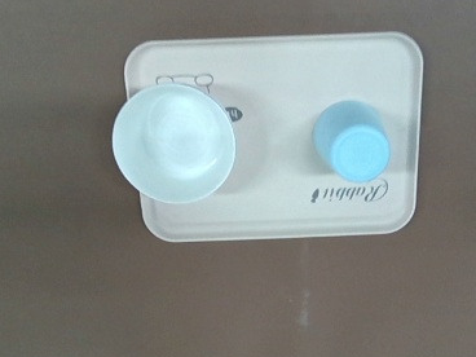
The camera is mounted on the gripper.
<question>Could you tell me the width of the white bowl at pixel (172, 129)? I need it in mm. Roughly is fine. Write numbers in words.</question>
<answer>one hundred seventeen millimetres</answer>
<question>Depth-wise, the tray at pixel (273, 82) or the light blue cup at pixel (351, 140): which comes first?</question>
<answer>the light blue cup</answer>
